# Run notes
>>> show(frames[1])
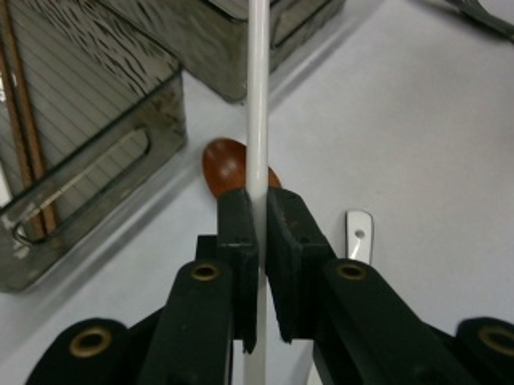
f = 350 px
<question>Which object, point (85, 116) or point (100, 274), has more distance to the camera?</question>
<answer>point (85, 116)</answer>
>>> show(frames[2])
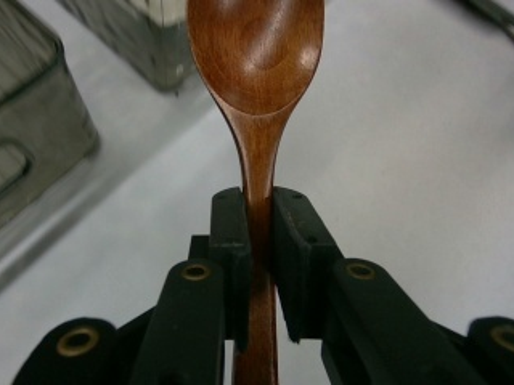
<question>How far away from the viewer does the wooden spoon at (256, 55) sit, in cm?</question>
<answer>approx. 9.0 cm</answer>
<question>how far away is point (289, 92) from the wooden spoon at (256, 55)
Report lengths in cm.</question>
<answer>approx. 1.3 cm</answer>
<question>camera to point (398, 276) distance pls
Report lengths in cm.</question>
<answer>approx. 20.1 cm</answer>
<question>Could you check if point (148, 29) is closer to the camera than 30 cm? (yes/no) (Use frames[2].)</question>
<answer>yes</answer>
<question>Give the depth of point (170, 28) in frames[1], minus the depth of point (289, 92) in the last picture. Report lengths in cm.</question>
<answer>14.7 cm</answer>
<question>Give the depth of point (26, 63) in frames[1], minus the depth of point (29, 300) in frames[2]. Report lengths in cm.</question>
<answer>9.8 cm</answer>
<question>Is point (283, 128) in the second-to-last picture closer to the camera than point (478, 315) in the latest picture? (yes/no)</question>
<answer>no</answer>
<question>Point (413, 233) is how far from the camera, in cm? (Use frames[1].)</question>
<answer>approx. 24.0 cm</answer>
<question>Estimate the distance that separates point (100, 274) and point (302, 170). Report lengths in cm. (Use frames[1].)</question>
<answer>approx. 15.0 cm</answer>
